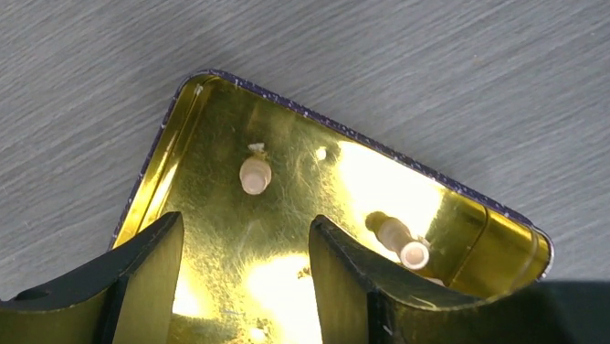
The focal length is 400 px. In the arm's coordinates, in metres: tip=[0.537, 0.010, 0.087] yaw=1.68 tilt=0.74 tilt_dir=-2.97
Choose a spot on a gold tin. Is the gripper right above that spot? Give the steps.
Gold tin: at (243, 343)
Spot straight below the gripper: (251, 191)
Gap right in the picture ≈ -0.005 m
Gap up in the picture ≈ -0.091 m
Picture right, in the arm's axes = (cos(yaw), sin(yaw)) = (cos(1.68), sin(1.68)) = (-0.109, 0.994)
Picture up, in the arm's axes = (-sin(yaw), cos(yaw)) = (-0.994, -0.109)
Move = gap right · picture right + gap up · picture up = -0.005 · (-0.109, 0.994) + (-0.091) · (-0.994, -0.109) = (0.091, 0.005) m
Target = tip + move = (0.537, 0.010) + (0.091, 0.005) = (0.628, 0.015) m
Length of the move = √(0.091² + 0.005²) = 0.091 m
Lined up (within 0.02 m)? 0.091 ≥ 0.02, so no
